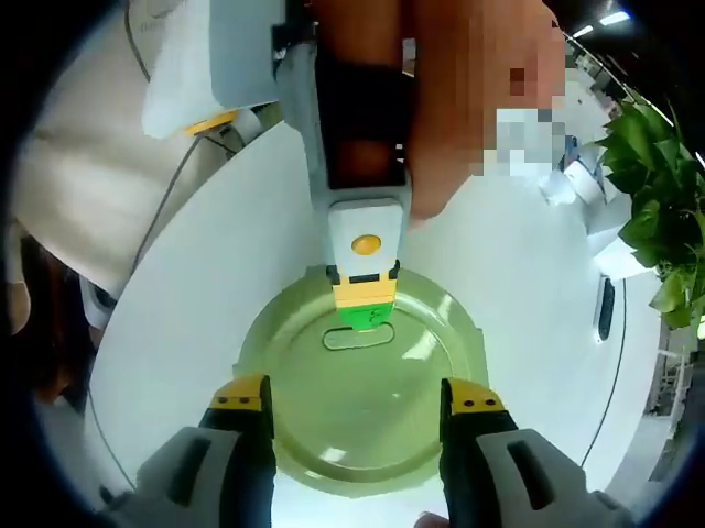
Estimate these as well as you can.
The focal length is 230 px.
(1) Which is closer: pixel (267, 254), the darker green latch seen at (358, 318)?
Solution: the darker green latch seen at (358, 318)
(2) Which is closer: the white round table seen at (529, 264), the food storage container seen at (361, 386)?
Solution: the food storage container
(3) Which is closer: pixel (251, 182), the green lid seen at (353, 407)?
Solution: the green lid seen at (353, 407)
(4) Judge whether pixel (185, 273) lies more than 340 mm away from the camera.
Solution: no
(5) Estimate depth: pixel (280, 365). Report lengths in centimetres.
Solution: 12.9 cm
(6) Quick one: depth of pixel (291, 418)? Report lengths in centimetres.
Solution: 12.0 cm
